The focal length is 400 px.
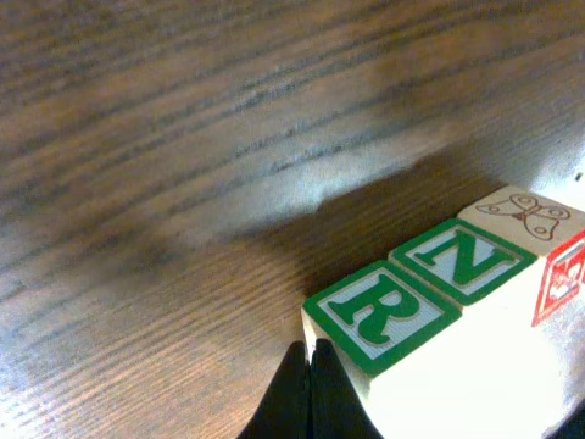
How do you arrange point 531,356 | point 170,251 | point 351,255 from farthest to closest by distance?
1. point 531,356
2. point 351,255
3. point 170,251

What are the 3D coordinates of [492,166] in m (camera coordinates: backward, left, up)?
(-0.126, -0.066, 0.017)

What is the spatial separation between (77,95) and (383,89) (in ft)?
0.213

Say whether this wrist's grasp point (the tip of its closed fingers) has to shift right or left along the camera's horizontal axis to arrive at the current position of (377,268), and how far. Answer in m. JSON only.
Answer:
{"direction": "right", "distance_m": 0.020}

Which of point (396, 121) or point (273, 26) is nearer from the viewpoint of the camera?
point (273, 26)

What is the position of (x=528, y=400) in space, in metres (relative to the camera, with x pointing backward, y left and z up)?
(-0.239, -0.149, -0.114)

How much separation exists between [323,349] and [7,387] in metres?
0.064

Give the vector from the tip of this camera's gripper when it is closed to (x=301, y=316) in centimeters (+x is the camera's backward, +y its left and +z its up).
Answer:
(-1.8, 0.2, 0.6)

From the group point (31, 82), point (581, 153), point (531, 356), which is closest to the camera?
point (31, 82)

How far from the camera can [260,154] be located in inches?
3.43

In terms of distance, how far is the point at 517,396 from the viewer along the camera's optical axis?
0.226 meters

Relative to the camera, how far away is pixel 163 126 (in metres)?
0.076

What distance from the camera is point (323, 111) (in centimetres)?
9.0

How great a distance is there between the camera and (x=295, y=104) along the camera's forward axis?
86 mm

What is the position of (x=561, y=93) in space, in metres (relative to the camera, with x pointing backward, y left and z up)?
(-0.128, -0.091, 0.043)

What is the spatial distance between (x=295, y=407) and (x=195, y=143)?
0.171ft

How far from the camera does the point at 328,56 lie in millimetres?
85

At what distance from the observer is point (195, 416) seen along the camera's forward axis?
11.0cm

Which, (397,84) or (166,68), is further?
(397,84)

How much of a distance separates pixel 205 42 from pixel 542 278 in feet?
0.347

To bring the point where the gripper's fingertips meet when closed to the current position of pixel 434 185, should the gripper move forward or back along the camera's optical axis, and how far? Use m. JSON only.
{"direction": "forward", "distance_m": 0.022}

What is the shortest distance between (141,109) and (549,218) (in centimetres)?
11.7

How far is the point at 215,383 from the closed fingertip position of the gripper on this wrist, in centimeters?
3.1

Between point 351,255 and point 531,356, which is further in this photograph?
point 531,356

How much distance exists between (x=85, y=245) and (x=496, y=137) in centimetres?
11.7

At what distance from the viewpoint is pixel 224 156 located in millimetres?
84

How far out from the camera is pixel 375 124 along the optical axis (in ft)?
0.322
